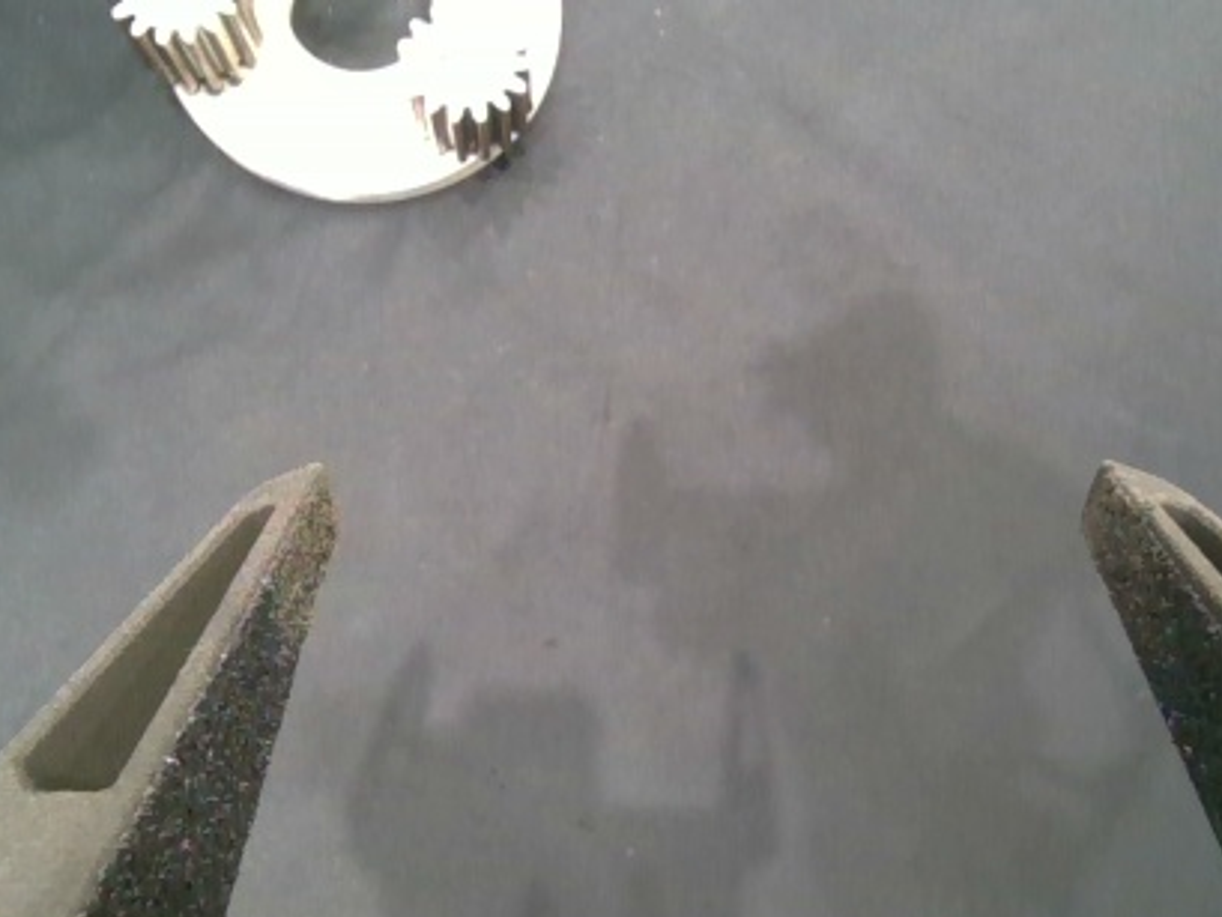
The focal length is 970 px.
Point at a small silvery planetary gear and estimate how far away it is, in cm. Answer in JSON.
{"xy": [464, 58], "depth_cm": 32.0}
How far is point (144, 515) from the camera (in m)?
0.312
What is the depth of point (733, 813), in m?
0.312
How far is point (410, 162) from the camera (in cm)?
32.7
